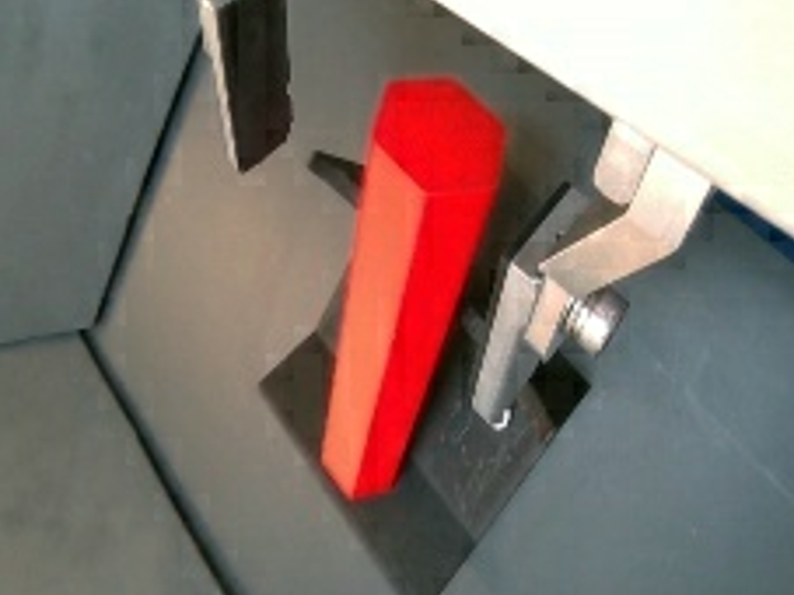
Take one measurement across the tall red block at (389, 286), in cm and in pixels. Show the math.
Physical size ~ 3.5 cm
Edges: (350, 279), (457, 300)
Apparent size = sqrt((457 - 350)**2 + (300 - 279)**2) = 109 px
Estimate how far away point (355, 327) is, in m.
0.197
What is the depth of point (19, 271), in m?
0.394
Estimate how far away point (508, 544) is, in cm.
26.2
